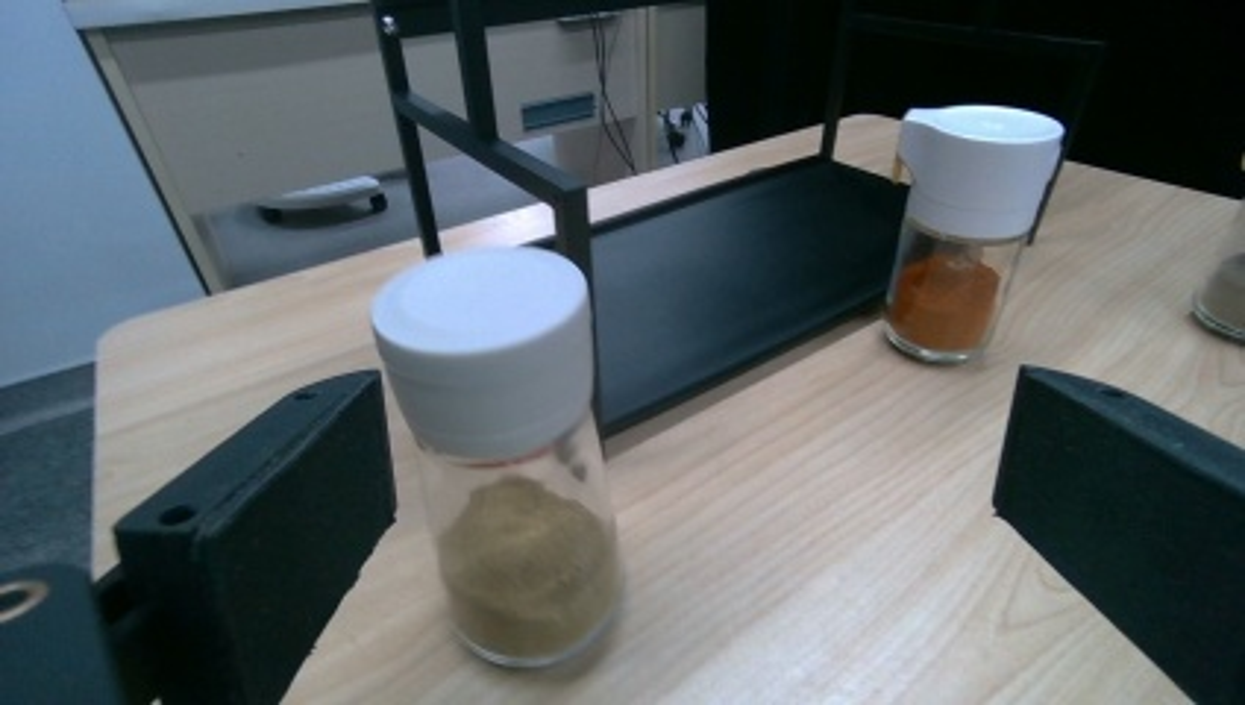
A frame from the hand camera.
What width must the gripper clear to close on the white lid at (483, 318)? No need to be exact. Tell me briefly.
Around 6 centimetres across.
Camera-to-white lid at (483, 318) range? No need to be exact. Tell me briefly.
The camera is 18 centimetres from the white lid at (483, 318).
